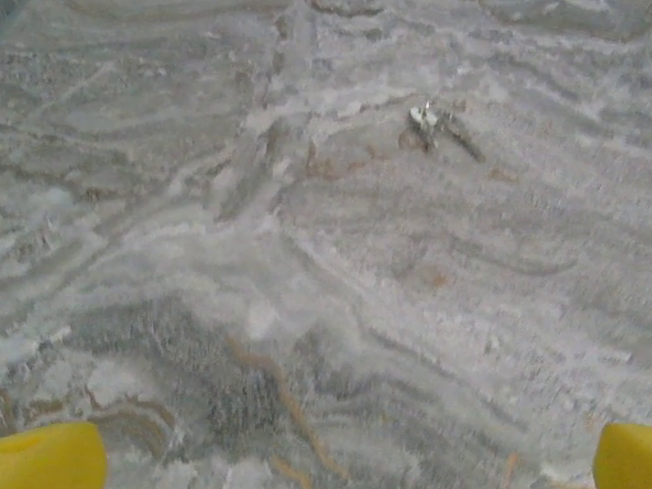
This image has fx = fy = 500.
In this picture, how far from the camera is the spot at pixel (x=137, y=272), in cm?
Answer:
Around 19.7 cm.
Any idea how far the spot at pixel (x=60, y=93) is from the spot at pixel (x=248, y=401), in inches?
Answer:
Straight line: 7.8 in.
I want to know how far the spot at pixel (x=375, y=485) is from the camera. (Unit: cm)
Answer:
Depth: 14.8 cm.
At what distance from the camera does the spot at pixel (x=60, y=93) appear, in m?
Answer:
Looks like 0.265 m.
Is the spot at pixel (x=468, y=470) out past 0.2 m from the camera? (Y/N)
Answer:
N.
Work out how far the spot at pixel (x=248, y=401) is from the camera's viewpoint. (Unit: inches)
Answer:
The depth is 6.5 in.
